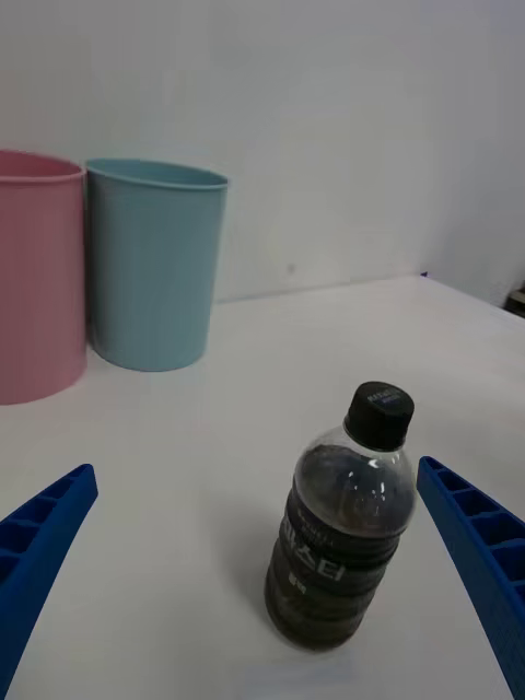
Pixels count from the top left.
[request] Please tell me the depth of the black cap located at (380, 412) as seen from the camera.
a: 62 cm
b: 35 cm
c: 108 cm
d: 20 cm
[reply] d
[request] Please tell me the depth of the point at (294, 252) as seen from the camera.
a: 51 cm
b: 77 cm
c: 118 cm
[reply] b
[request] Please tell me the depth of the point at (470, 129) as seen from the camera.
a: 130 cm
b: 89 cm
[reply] b
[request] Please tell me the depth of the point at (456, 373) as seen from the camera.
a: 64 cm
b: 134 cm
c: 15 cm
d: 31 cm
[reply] a
